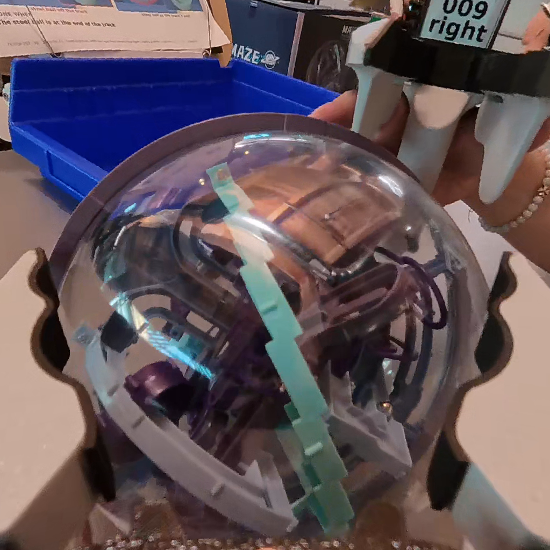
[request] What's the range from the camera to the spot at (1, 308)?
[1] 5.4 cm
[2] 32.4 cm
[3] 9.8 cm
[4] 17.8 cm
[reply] [3]
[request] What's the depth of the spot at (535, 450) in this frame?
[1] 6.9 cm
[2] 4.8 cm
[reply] [1]
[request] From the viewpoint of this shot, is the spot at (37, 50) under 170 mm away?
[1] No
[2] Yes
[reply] [1]
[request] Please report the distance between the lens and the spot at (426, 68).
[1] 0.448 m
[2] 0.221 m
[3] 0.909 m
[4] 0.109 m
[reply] [2]
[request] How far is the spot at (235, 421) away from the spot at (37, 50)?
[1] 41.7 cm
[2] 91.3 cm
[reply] [1]
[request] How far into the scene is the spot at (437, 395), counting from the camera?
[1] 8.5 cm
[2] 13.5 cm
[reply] [2]
